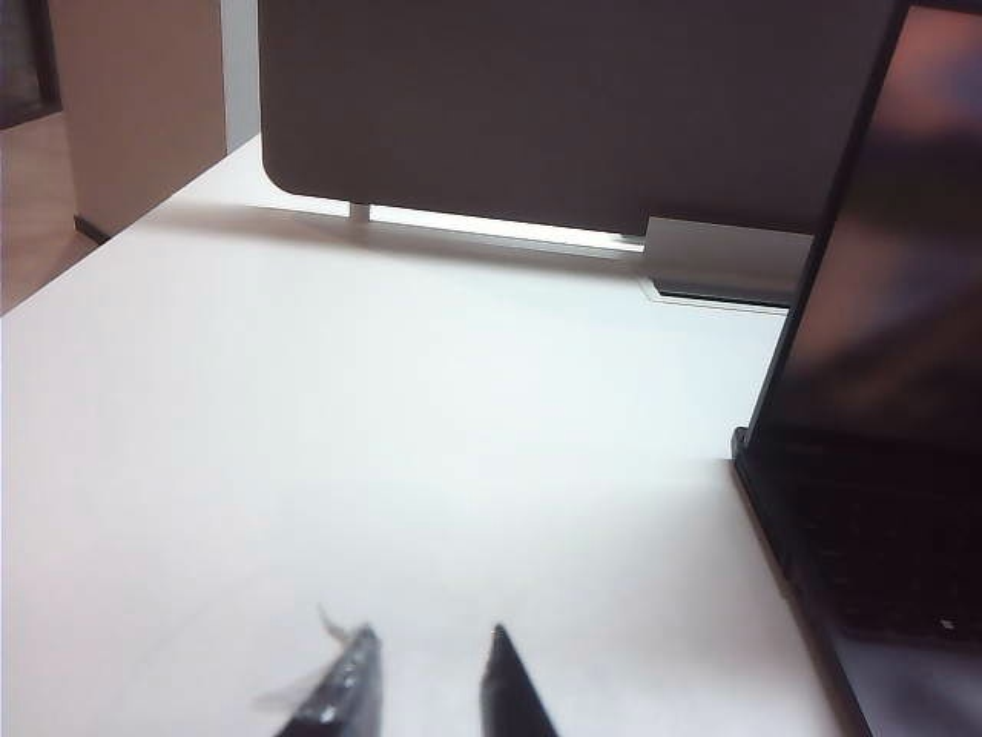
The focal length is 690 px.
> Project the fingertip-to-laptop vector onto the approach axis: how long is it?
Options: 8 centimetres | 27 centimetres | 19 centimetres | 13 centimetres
27 centimetres
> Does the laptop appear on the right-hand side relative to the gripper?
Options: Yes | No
Yes
